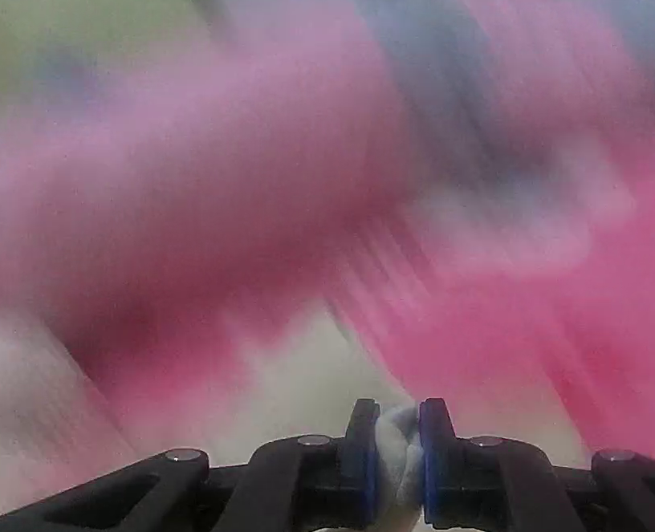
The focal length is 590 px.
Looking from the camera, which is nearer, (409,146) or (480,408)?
(480,408)

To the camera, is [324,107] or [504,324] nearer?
[504,324]

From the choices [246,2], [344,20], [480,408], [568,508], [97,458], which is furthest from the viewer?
[246,2]

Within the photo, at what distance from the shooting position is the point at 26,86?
1.95 m

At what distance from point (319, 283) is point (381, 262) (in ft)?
0.23

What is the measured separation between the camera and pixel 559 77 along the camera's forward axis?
2.057 ft

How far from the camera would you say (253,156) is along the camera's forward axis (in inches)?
22.75

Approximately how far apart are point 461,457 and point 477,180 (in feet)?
1.97

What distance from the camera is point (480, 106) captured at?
63.2cm

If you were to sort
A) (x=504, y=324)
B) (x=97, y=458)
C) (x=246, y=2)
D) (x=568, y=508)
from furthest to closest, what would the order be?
(x=246, y=2), (x=97, y=458), (x=504, y=324), (x=568, y=508)

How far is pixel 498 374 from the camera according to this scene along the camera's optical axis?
40.3 cm

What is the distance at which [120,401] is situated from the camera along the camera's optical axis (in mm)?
615

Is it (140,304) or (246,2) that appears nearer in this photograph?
(140,304)

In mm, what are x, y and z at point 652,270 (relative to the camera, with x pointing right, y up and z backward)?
(253, -3, -425)

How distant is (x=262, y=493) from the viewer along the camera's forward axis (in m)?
0.08

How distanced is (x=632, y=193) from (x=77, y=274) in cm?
58.4

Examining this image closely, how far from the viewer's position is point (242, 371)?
56.0cm

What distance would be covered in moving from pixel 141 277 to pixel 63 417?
167mm

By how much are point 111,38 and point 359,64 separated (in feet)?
5.48

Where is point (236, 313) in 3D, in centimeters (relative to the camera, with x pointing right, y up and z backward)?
(-10.2, -5.2, -66.8)

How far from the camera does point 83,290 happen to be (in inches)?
24.08

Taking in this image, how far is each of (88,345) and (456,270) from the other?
41.8 centimetres

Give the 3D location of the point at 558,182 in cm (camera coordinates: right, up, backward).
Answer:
(26.6, 9.8, -66.1)
